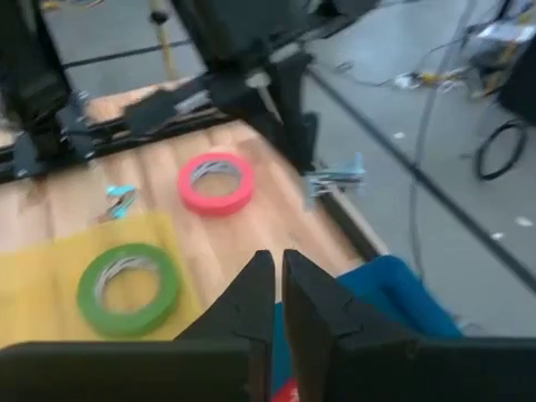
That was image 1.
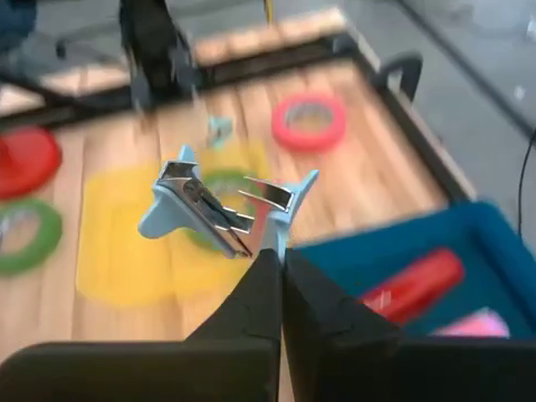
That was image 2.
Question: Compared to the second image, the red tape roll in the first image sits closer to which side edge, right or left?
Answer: left

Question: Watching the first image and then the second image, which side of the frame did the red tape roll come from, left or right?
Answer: left

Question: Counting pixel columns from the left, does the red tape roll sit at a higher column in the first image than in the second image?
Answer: no

